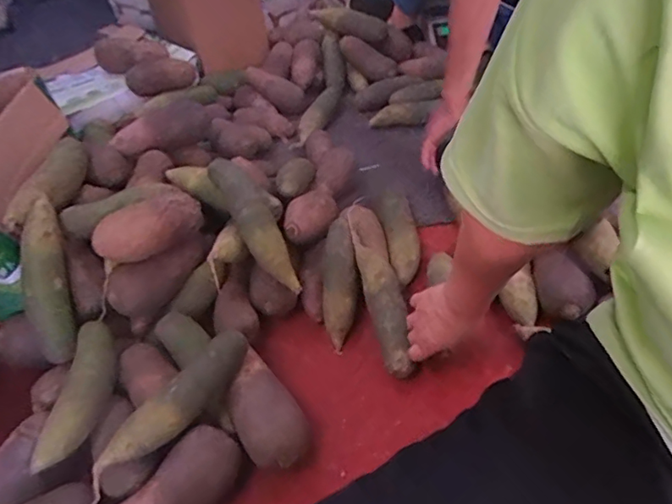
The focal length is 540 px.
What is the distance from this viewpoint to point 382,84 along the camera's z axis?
1271 millimetres

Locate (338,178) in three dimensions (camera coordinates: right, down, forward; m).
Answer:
(0.004, -0.139, 1.013)

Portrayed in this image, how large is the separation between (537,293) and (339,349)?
0.29 m

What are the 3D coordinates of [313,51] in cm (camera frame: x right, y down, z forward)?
(-5.7, -51.1, 137.5)

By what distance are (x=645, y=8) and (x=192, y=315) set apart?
2.247 ft

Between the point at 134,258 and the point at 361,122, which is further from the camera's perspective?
the point at 361,122

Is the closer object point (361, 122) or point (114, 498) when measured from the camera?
point (114, 498)

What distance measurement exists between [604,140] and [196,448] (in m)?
0.53

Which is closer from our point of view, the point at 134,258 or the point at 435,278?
the point at 134,258

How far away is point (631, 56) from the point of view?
0.710ft

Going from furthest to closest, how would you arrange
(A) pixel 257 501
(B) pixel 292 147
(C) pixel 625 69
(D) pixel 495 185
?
1. (B) pixel 292 147
2. (A) pixel 257 501
3. (D) pixel 495 185
4. (C) pixel 625 69

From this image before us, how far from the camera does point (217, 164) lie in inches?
32.16

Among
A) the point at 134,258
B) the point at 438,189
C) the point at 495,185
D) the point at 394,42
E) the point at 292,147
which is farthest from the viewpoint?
the point at 394,42

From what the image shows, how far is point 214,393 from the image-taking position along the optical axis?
2.205 feet

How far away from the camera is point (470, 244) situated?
20.48 inches

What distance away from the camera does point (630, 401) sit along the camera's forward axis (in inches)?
11.52

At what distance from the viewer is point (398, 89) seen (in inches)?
49.36

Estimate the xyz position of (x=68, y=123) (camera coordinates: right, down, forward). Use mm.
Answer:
(-530, -256, 1070)

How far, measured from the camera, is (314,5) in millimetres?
1597

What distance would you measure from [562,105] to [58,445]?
2.047 feet

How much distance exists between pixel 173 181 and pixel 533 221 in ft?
2.15

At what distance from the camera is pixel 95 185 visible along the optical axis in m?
0.86

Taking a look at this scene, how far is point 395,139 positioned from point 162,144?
1.528ft
